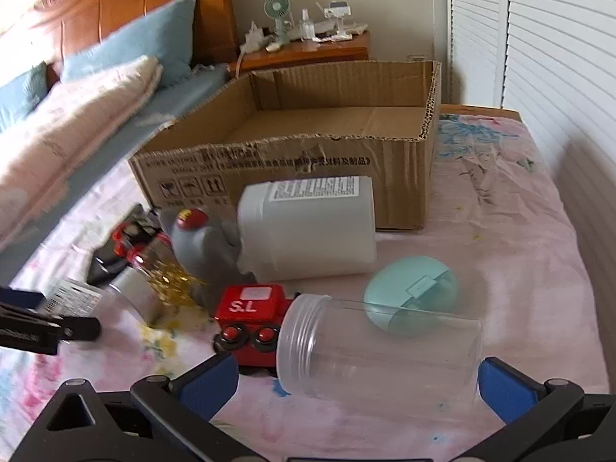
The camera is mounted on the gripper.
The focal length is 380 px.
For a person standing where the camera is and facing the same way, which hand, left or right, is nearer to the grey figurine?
left

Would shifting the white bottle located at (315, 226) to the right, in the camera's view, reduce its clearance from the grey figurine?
no

